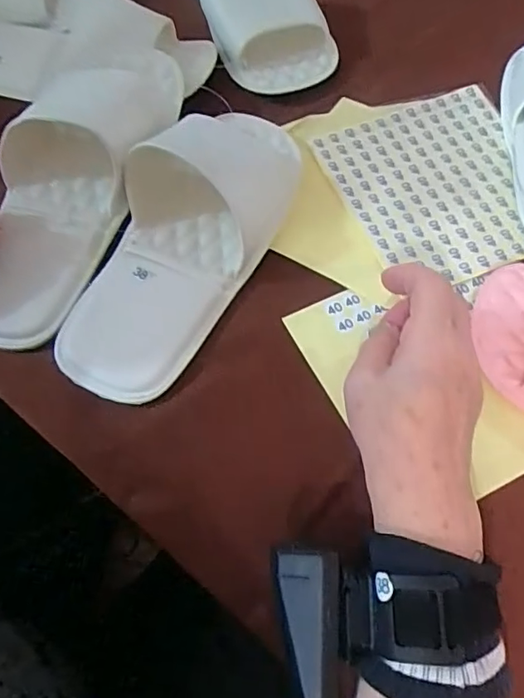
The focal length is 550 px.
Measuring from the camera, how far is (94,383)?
0.344 m

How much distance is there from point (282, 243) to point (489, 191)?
0.541ft

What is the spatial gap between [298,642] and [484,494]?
0.443ft

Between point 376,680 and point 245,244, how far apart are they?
0.271m

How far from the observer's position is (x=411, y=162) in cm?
43.7

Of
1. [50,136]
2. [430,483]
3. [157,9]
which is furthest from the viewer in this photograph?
[157,9]

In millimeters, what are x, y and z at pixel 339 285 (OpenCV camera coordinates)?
(54, -44, 386)

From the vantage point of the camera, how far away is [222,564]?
315 mm

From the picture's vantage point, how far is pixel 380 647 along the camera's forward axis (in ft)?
0.805

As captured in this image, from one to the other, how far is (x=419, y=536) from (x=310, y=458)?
8.6 centimetres

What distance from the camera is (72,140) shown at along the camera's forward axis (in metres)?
0.436

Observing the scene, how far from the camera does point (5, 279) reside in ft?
1.258

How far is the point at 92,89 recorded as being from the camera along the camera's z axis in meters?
0.455

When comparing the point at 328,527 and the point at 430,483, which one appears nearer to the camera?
the point at 430,483

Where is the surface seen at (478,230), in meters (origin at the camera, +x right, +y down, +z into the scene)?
(0.157, -0.086, 0.401)

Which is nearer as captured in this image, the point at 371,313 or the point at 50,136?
the point at 371,313

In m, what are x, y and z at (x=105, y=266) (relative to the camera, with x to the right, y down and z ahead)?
(-0.110, -0.058, 0.389)

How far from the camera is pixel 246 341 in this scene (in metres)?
0.372

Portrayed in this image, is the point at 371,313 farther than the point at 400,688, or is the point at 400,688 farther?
the point at 371,313

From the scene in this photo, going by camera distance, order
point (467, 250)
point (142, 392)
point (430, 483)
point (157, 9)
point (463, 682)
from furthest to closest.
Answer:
1. point (157, 9)
2. point (467, 250)
3. point (142, 392)
4. point (430, 483)
5. point (463, 682)

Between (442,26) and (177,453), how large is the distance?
50.1 cm

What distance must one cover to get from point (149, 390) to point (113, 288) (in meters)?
0.084

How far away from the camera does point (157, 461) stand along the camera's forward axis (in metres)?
0.330
